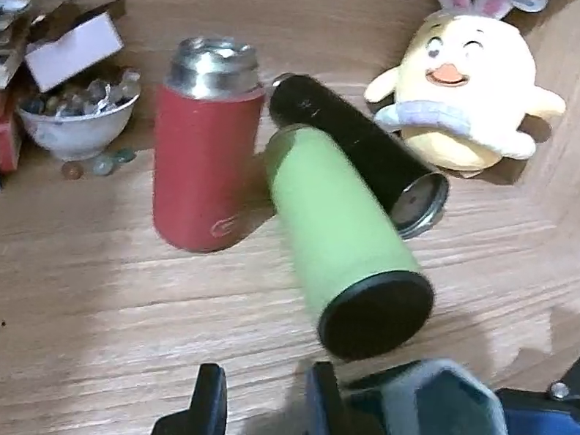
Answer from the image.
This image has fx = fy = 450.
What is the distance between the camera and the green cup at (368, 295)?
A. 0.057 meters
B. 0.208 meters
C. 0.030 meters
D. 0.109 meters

B

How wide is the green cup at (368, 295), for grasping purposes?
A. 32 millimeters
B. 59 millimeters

B

